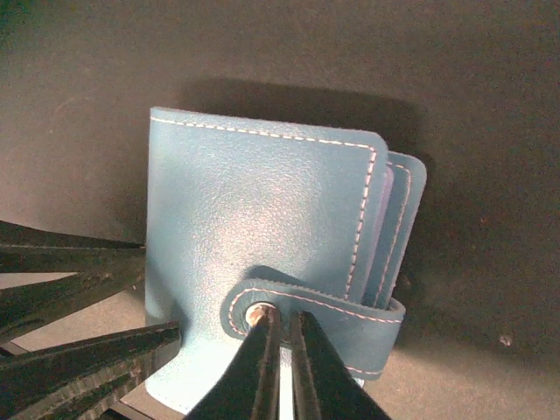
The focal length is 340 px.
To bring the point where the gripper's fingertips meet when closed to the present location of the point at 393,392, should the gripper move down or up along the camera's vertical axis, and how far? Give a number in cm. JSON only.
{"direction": "down", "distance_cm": 2.4}

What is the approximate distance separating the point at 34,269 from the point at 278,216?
7.3cm

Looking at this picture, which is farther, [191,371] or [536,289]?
[191,371]

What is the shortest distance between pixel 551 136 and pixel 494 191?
0.054 ft

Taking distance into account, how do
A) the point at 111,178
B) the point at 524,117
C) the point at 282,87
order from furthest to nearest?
the point at 111,178 > the point at 282,87 > the point at 524,117

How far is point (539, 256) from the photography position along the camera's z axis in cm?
8.5

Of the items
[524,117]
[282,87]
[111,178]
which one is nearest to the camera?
[524,117]

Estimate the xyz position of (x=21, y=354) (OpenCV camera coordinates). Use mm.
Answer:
(-59, 33, 78)

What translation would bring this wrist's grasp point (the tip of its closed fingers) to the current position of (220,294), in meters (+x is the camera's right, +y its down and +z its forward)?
(-0.019, -0.009, 0.003)

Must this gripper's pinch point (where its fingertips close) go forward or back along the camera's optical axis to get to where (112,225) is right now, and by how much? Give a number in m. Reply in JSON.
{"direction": "forward", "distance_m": 0.043}

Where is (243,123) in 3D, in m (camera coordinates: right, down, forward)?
(-0.008, -0.022, 0.087)

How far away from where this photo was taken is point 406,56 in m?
0.086

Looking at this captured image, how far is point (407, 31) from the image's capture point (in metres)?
0.085

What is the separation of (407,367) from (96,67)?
0.147 meters

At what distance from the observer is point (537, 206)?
83mm

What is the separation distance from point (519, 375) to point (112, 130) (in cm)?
15.3

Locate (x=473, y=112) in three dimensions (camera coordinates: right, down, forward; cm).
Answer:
(4.8, -2.4, 8.3)

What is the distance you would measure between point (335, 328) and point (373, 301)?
0.043 feet

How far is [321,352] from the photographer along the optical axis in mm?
67

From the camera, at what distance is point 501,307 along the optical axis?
0.297 ft

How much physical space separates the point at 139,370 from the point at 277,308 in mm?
46

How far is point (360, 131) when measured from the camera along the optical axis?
0.078 metres

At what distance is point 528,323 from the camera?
89 millimetres

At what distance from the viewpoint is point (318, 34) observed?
0.305 ft

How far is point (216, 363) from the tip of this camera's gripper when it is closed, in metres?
0.027

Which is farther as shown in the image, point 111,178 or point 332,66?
point 111,178

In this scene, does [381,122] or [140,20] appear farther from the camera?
[140,20]
